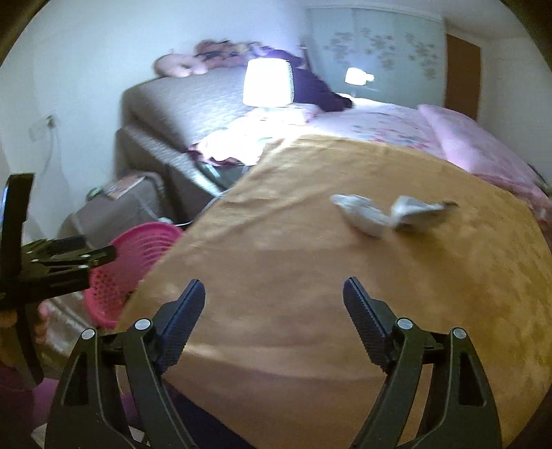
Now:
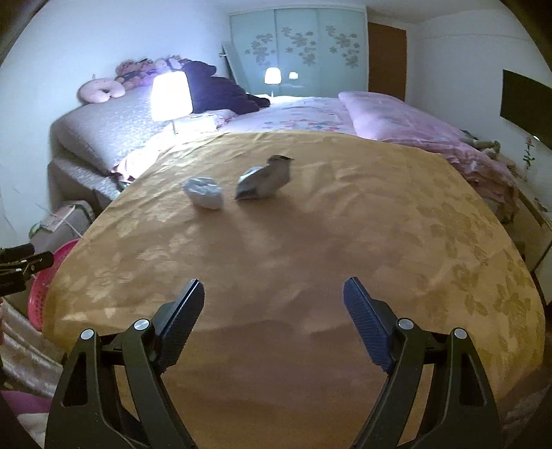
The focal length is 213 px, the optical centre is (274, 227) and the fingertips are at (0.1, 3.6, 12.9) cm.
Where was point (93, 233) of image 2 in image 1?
[209, 233]
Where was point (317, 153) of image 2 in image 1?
[442, 186]
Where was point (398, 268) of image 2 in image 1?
[507, 321]
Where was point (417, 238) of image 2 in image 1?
[518, 295]
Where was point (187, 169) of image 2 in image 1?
[318, 174]
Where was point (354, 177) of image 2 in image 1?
[477, 222]
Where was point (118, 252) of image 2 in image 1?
[259, 267]
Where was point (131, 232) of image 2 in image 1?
[273, 244]
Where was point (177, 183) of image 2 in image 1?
[315, 191]
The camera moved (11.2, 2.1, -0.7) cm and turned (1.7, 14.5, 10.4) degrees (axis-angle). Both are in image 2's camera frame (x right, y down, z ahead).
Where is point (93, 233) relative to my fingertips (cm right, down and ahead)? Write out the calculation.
Match in image 1: (209, 233)
Lens distortion: too large to triangulate
Depth by eye ≈ 19.8 cm
Right of the camera ≈ -23.0 cm
Down from the camera ≈ 0.8 cm
Offset = (right, down, depth) − fingertips = (-23.0, 0.8, 19.8) − (0.1, 3.6, 12.9) = (-23.1, -2.8, 6.9) cm
Is that point where the fingertips would close? no
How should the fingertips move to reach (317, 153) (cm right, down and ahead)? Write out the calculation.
Match in image 1: (442, 186)
Lens distortion: too large to triangulate
Depth by eye ≈ 32.1 cm
Right of the camera ≈ 6.8 cm
Down from the camera ≈ -11.7 cm
Offset = (right, down, depth) − fingertips = (6.8, -11.7, 32.1) − (0.1, 3.6, 12.9) = (6.7, -15.3, 19.2) cm
Is that point where the fingertips would close? no
